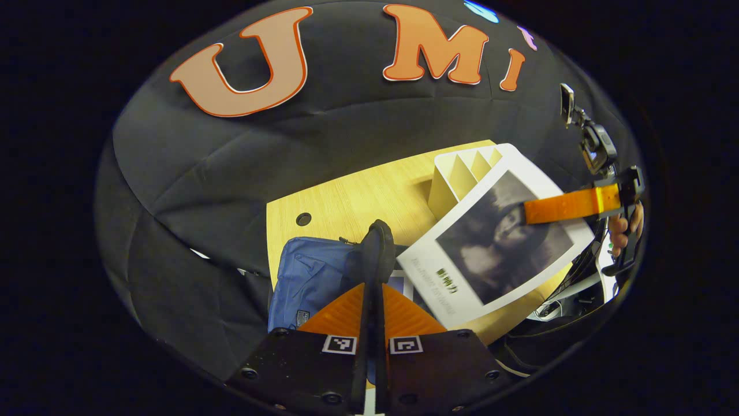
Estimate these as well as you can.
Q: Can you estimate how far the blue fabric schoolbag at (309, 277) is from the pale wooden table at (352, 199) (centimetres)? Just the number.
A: 35.8
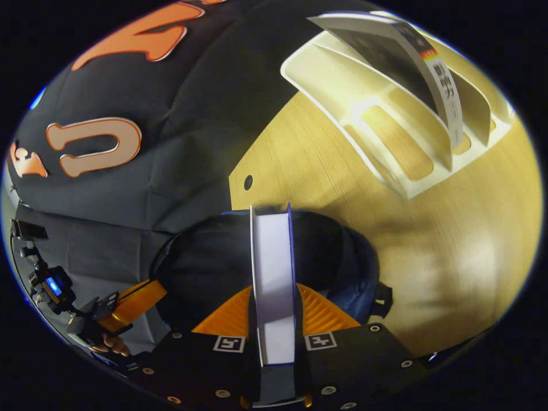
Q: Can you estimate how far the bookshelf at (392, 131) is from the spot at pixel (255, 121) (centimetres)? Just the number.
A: 42.7
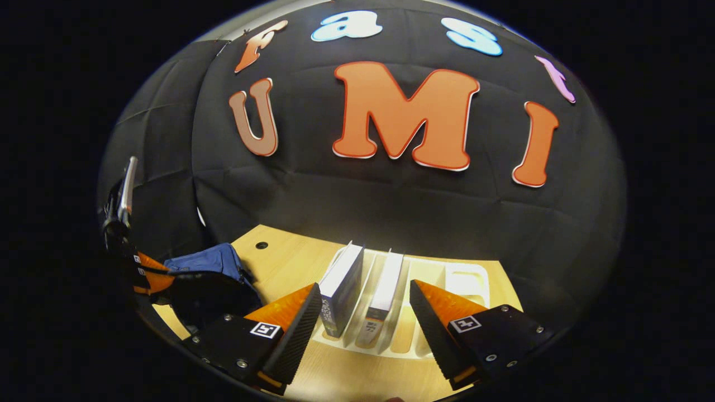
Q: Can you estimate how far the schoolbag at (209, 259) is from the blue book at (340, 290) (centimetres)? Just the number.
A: 43.7
